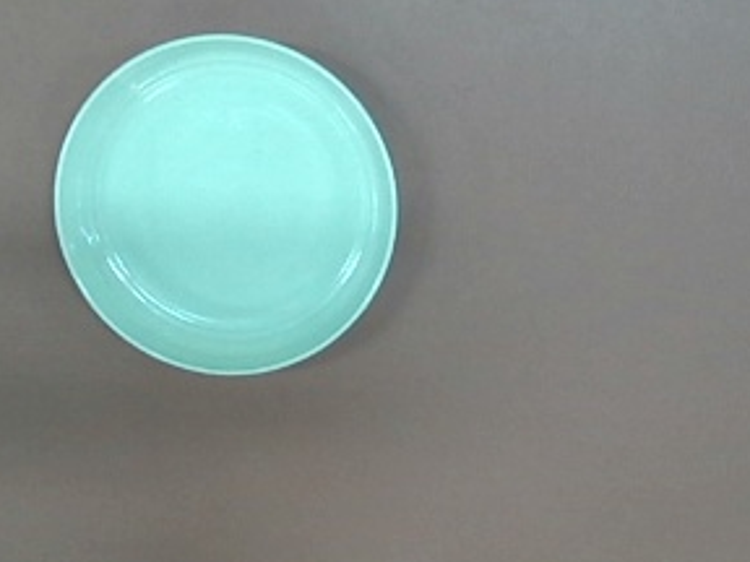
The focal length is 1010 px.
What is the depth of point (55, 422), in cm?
64.1
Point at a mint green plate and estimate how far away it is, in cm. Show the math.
Position in the image: (227, 199)
Edge pixels: (55, 204), (397, 204)
Apparent size = 397 - 55 = 342 px
Real size ~ 19.7 cm
Depth = focal length * real size / apparent size = 1010 * 19.7 / 342 = 58.2 cm
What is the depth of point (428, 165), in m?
0.60
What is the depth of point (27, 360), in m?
0.63
